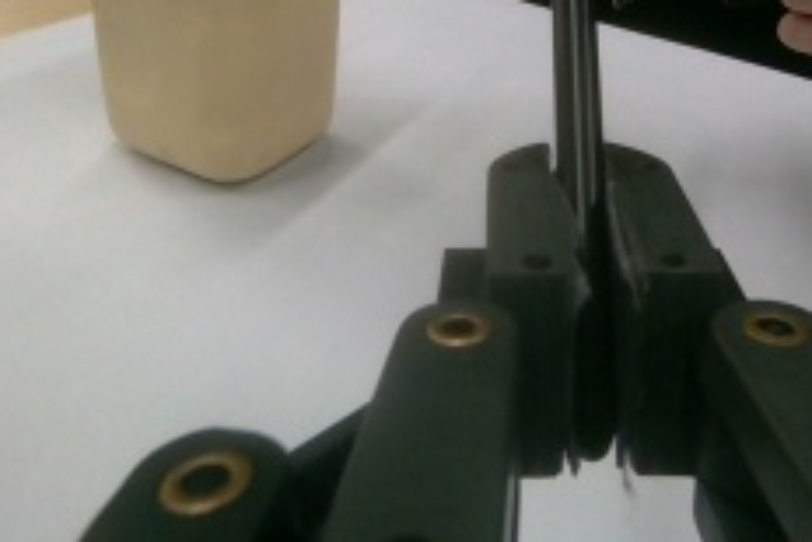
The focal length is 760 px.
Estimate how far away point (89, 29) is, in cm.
45.7
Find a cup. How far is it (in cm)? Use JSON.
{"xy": [215, 33], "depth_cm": 29.6}
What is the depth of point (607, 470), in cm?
23.5
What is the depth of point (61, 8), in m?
0.525
